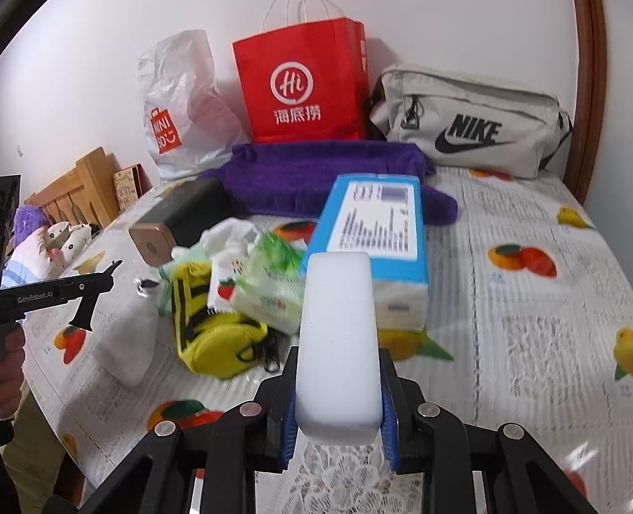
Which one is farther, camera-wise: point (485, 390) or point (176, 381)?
point (176, 381)

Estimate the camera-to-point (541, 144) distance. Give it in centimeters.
35.0 cm

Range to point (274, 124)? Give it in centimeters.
52.2 cm

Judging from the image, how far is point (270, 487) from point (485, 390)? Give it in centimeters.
15.2 cm

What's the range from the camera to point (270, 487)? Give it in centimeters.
12.5 cm

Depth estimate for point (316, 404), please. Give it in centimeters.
8.0 cm

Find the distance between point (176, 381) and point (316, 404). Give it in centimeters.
17.2 cm

